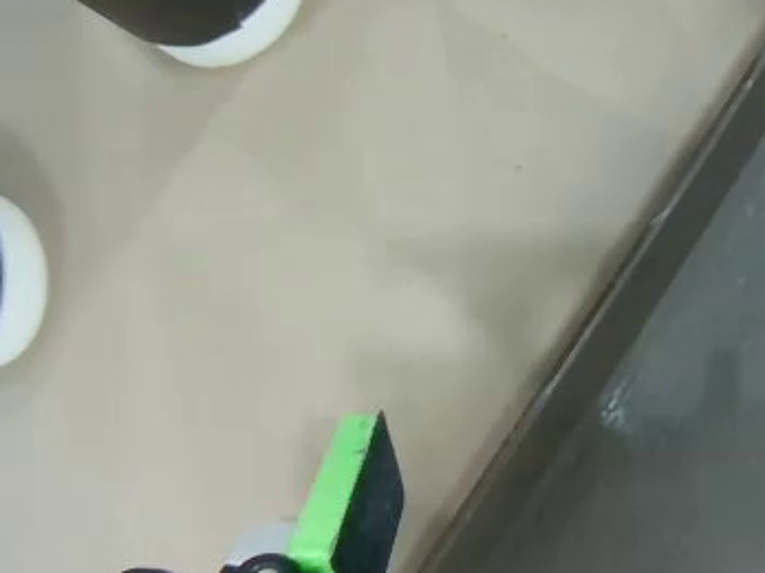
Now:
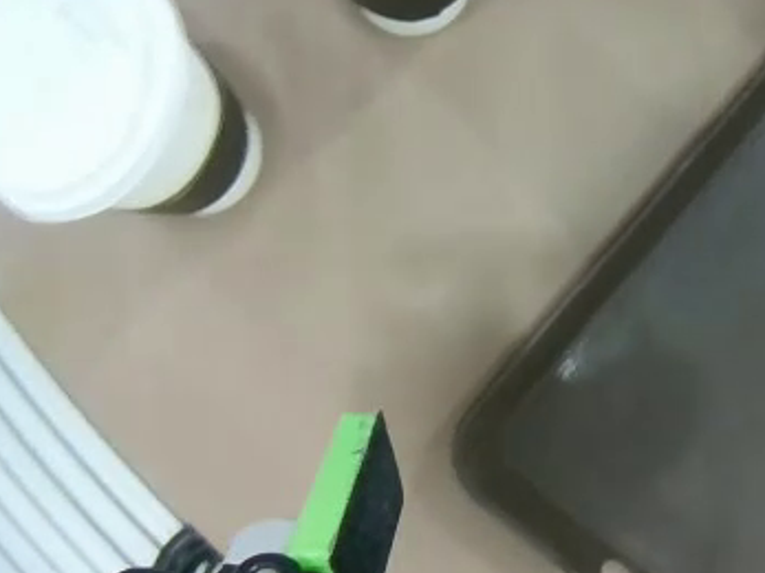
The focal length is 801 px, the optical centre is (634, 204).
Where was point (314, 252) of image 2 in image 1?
[132, 407]
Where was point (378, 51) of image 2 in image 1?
[182, 95]
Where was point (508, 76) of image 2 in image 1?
[374, 104]
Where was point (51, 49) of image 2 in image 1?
out of view
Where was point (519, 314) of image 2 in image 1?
[438, 472]
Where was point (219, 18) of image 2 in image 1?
out of view
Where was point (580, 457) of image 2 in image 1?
out of view
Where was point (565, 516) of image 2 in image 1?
out of view
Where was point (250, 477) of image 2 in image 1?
out of view
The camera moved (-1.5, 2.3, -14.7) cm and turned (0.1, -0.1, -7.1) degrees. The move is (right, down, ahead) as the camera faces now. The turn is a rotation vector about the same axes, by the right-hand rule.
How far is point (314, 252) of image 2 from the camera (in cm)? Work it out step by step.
Match in image 1: (132, 407)
Lens distortion: too large to triangulate
Depth by eye ≈ 36.5 cm
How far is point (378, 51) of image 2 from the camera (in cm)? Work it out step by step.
Match in image 1: (182, 95)
Lens distortion: too large to triangulate
Depth by eye ≈ 38.1 cm
